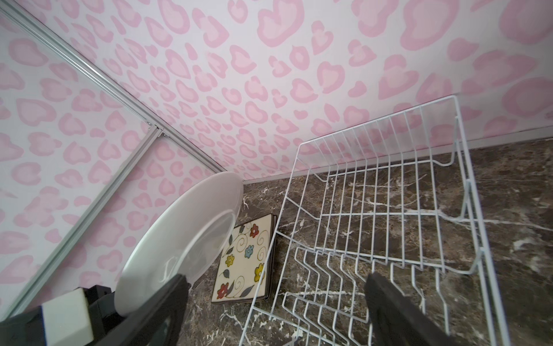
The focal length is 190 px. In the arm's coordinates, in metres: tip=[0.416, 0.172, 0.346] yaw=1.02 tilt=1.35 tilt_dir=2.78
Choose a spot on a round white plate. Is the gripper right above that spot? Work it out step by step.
Round white plate: at (185, 228)
Spot straight below the gripper: below the picture
Error right in the picture ≈ -0.121 m
Error up in the picture ≈ 0.075 m
Picture right, in the arm's axes = (cos(yaw), sin(yaw)) = (cos(1.02), sin(1.02)) = (0.523, 0.852)
Picture up, in the arm's axes = (-sin(yaw), cos(yaw)) = (-0.852, 0.523)
Move = error right × picture right + error up × picture up = -0.121 × (0.523, 0.852) + 0.075 × (-0.852, 0.523) = (-0.127, -0.064) m
New position = tip + move = (0.416, 0.172) + (-0.127, -0.064) = (0.289, 0.108) m
Distance to move = √((-0.127)² + (-0.064)²) = 0.142 m
Lined up (within 0.02 m)? 0.142 ≥ 0.02, so no
